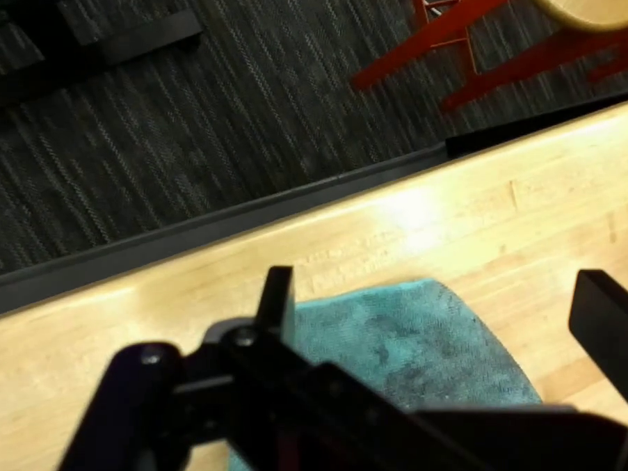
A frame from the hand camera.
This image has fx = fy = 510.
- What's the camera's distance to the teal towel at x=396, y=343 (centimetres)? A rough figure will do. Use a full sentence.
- In this image, the depth of the teal towel at x=396, y=343 is roughly 36 centimetres.
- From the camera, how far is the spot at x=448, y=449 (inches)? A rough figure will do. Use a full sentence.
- Looking through the camera, the spot at x=448, y=449 is about 3 inches away.
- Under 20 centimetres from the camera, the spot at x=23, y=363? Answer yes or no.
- No.
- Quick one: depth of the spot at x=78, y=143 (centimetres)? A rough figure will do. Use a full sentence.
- The z-distance from the camera to the spot at x=78, y=143 is 122 centimetres.
